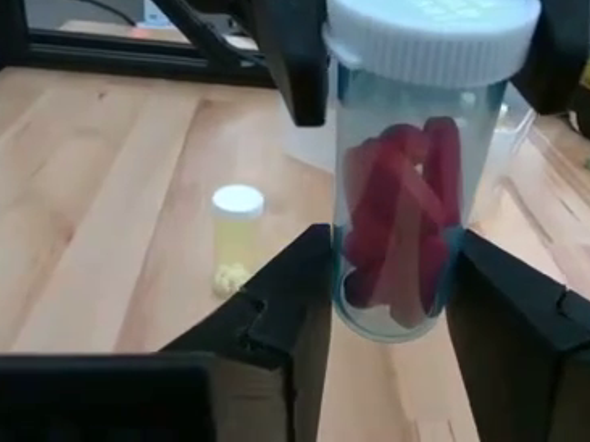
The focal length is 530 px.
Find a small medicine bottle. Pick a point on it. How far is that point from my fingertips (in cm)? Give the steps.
Where the fingertips would meet: at (393, 245), depth ≈ 10.9 cm
Small medicine bottle: at (237, 200), depth ≈ 27.6 cm
Forward = object depth - fingertip depth = 27.6 - 10.9 = 16.7 cm
Right of the fingertips ≈ -6.5 cm
Down from the fingertips ≈ 0.5 cm
Total distance = sqrt(forward^2 + right^2 + down^2) = sqrt(16.7^2 + (-6.5)^2 + 0.5^2) = 17.9 cm
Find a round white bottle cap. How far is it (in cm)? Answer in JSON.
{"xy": [434, 15], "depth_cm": 6.8}
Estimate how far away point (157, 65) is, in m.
0.556
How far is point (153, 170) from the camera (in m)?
0.402
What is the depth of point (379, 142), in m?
0.077
